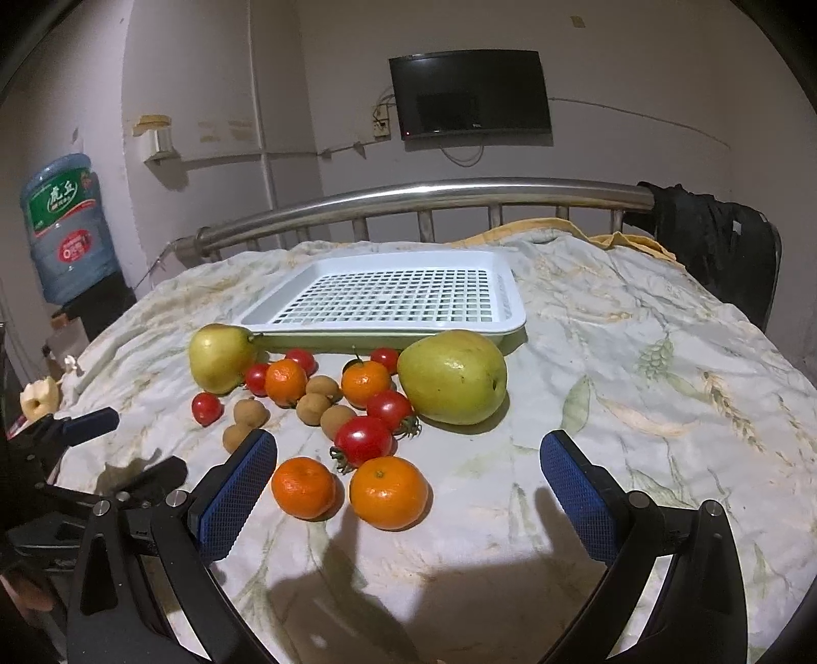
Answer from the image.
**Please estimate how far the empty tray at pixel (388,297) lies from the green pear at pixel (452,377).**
Approx. 9.2 inches.

